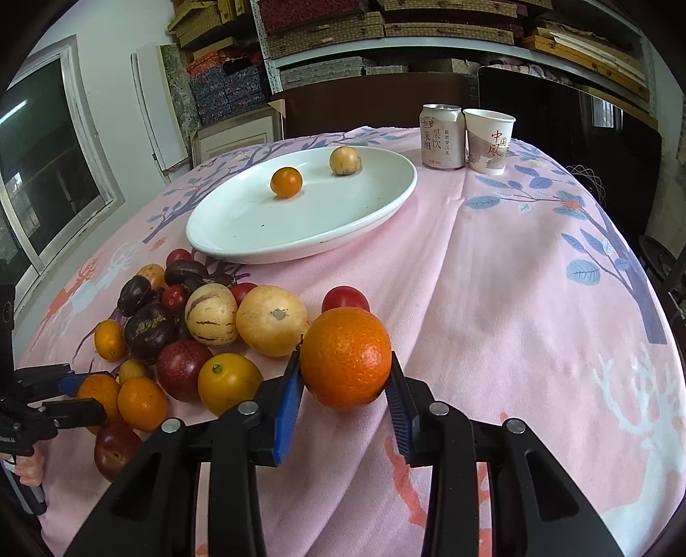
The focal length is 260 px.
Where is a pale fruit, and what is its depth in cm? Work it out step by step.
Location: (272, 321)
Edges: (254, 349), (288, 291)
Apparent size = sqrt((288 - 254)^2 + (349 - 291)^2) = 67 px
Physical size ≈ 3.9 cm
Depth = focal length * physical size / apparent size = 260 * 3.9 / 67 = 15.1 cm
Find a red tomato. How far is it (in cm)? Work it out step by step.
Location: (341, 296)
Edges: (323, 299), (366, 298)
Apparent size = sqrt((366 - 323)^2 + (299 - 298)^2) = 43 px
Physical size ≈ 2.5 cm
Depth = focal length * physical size / apparent size = 260 * 2.5 / 43 = 15.1 cm
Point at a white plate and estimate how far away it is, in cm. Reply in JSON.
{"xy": [241, 223], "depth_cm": 27.7}
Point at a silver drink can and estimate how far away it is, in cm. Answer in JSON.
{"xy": [441, 122], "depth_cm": 27.1}
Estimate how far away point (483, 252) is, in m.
0.188
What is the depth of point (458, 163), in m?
0.309
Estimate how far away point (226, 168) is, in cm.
49.3
